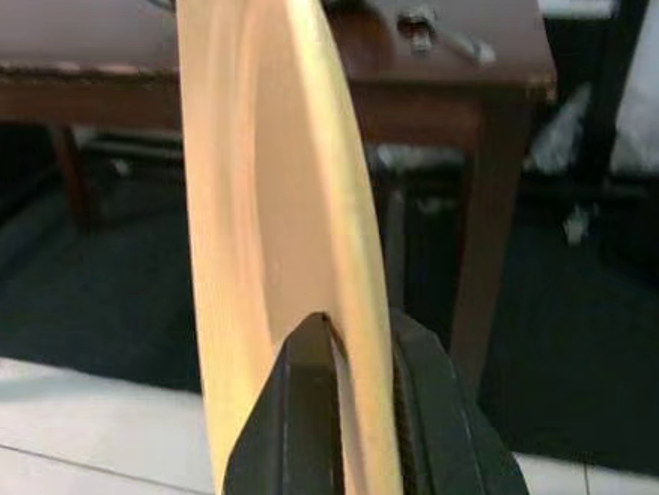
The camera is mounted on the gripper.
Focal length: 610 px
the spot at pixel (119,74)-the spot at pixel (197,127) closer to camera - the spot at pixel (197,127)
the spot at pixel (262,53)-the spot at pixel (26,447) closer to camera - the spot at pixel (262,53)
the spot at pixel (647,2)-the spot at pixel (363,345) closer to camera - the spot at pixel (363,345)
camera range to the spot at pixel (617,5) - 1.21 meters
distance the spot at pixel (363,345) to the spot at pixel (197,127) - 0.13 meters
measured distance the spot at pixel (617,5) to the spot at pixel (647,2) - 0.05 meters
